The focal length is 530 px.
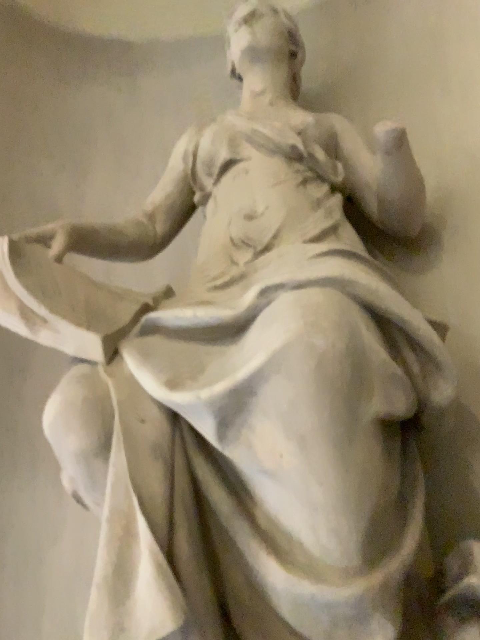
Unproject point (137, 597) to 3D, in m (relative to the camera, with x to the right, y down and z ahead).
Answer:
(-0.21, 0.58, 1.09)

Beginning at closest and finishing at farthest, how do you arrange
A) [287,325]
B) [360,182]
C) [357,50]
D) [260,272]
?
1. [287,325]
2. [260,272]
3. [360,182]
4. [357,50]

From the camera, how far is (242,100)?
7.87ft

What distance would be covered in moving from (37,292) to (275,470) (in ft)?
2.78

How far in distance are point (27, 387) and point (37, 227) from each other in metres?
1.04

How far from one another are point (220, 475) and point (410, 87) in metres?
2.23

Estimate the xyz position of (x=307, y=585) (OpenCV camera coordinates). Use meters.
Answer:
(0.14, 0.55, 1.08)

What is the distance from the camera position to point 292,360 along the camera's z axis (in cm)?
104

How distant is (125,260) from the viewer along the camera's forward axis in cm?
215

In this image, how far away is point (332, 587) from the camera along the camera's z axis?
3.54ft

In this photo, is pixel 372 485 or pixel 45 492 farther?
pixel 45 492

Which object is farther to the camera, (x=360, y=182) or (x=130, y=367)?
(x=360, y=182)

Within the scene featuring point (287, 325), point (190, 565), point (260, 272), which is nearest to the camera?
point (287, 325)

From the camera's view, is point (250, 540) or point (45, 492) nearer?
point (250, 540)

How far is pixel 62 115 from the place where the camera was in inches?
122

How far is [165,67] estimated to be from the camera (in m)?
3.37

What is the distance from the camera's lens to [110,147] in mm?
3094

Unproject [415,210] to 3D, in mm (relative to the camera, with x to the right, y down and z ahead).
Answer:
(692, -430, 2090)

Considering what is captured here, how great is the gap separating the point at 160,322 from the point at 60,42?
270 cm

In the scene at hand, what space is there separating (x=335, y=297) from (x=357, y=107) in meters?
2.00

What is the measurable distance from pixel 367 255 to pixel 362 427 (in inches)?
52.8

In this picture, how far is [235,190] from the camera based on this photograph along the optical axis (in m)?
2.01

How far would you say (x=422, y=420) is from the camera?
4.76ft
